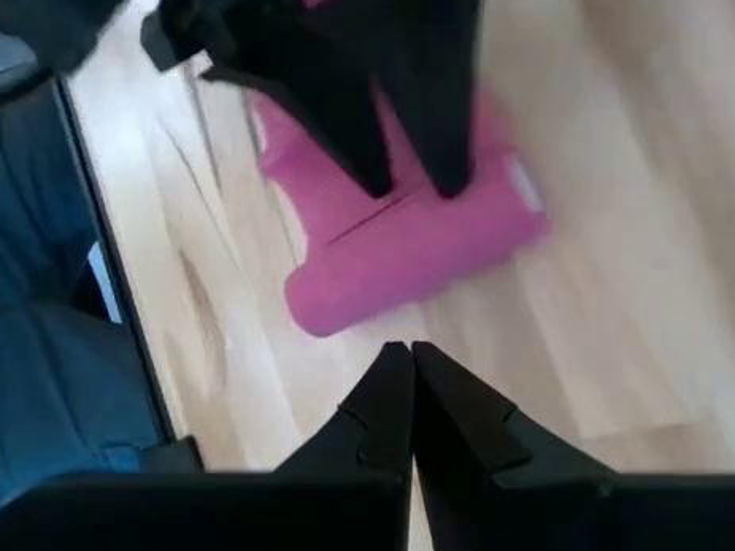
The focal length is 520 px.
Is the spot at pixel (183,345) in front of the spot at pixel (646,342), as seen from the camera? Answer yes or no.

no

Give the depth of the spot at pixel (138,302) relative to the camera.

30.8 cm

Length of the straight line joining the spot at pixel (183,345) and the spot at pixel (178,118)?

12.4 cm

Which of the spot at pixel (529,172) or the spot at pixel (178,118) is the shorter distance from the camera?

the spot at pixel (529,172)

